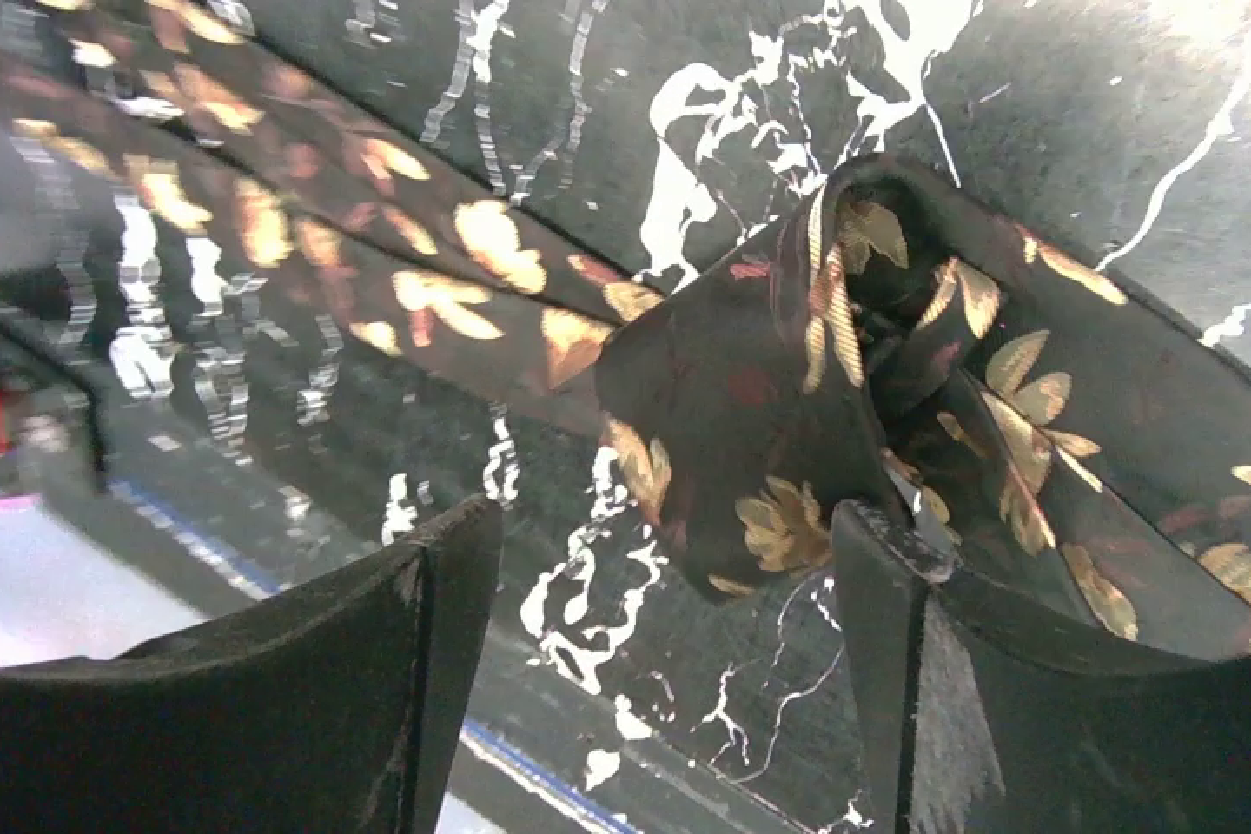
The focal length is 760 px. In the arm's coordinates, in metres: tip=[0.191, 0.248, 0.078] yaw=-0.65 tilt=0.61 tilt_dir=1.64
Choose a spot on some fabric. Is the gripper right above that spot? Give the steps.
Fabric: at (897, 348)
Where the gripper would land: (692, 481)
Offset right in the image ≈ 0.035 m
Offset up in the image ≈ 0.024 m
Image right, in the arm's axes = (cos(yaw), sin(yaw)) = (cos(-0.65), sin(-0.65)) = (0.796, -0.605)
Image up, in the arm's axes = (-sin(yaw), cos(yaw)) = (0.605, 0.796)
Move = offset right × image right + offset up × image up = 0.035 × (0.796, -0.605) + 0.024 × (0.605, 0.796) = (0.042, -0.002) m
Target = tip + move = (0.191, 0.248) + (0.042, -0.002) = (0.233, 0.246) m
Distance to move = √(0.042² + (-0.002)²) = 0.042 m
Lined up (within 0.02 m)? 0.042 ≥ 0.02, so no
